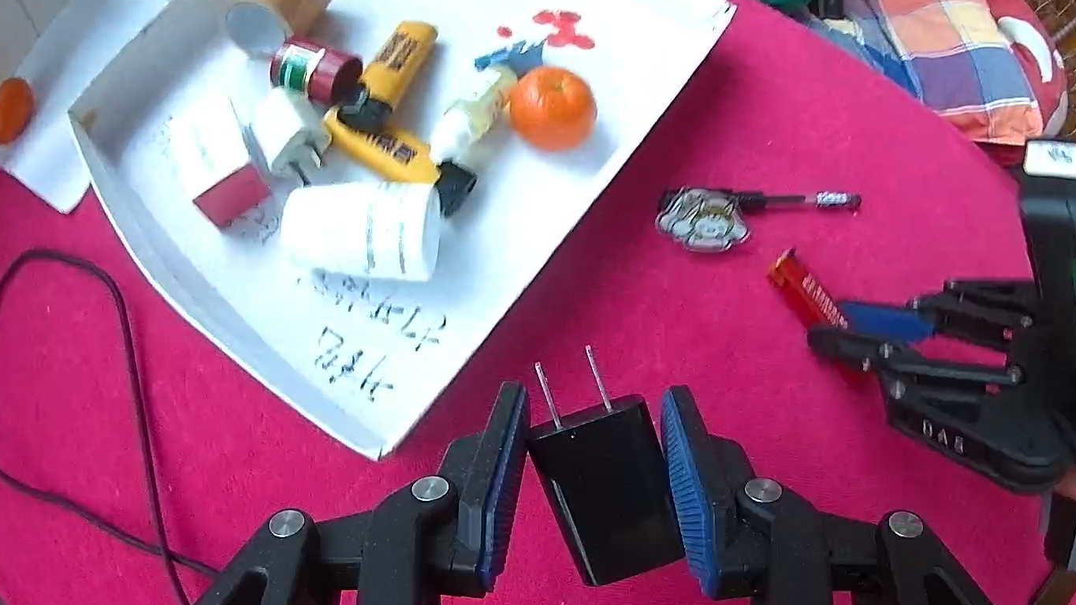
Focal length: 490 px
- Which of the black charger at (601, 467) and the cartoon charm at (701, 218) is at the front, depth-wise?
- the black charger
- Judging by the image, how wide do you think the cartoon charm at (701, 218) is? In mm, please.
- roughly 30 mm
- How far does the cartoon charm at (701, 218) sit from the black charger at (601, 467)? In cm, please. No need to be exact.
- roughly 14 cm
